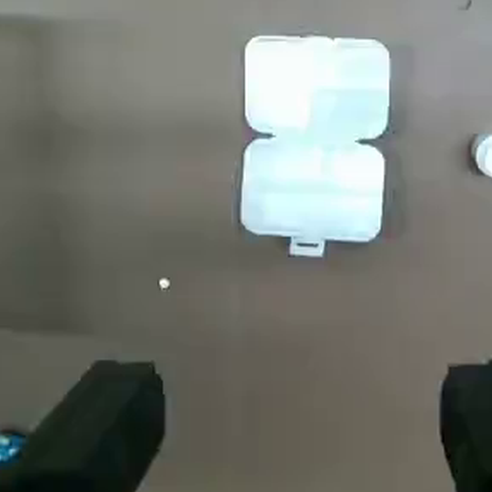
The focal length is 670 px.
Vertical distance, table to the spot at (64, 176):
0 mm.
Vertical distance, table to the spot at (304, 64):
18 mm.
